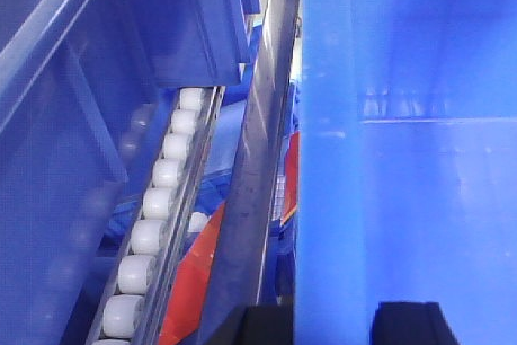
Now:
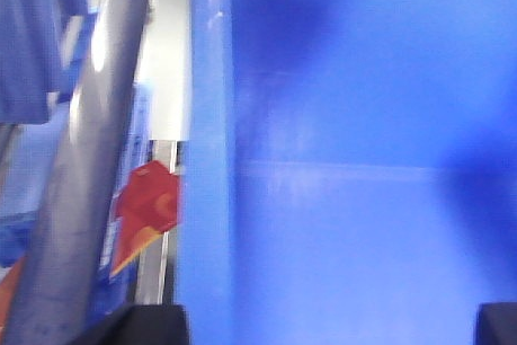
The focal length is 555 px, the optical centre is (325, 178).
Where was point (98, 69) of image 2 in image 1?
[268, 46]
